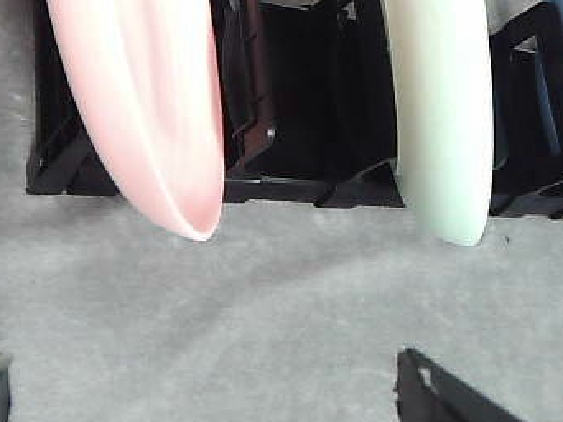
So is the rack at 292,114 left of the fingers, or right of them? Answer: Going by the photo, right.
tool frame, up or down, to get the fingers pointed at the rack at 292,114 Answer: It's down in the gripper's frame.
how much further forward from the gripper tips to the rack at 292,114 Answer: Still 29.5 cm.
